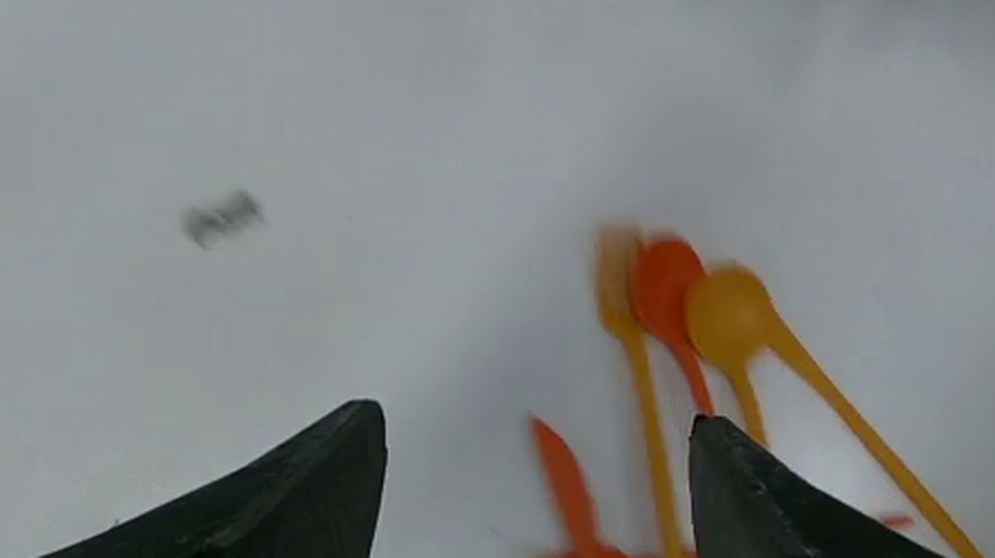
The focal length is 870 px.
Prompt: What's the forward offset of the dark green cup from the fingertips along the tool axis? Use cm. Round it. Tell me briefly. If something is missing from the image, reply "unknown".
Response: unknown

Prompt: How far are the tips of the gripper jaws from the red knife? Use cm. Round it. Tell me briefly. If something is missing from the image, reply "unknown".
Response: Around 21 cm, I'd say.

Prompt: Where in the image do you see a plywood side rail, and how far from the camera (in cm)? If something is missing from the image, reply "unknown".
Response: unknown

